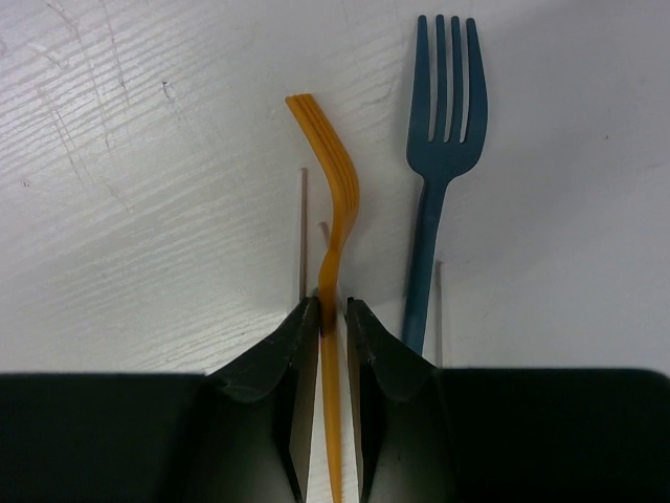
1. Pushing the blue fork at (441, 159) in a straight line until it touches the orange-gold plastic fork at (327, 146): which way does the blue fork at (441, 159) travel in the camera's view, right or left?
left
2. If this photo were flipped vertically, which side of the orange-gold plastic fork at (327, 146) would the blue fork at (441, 159) appear on, left or right?
right
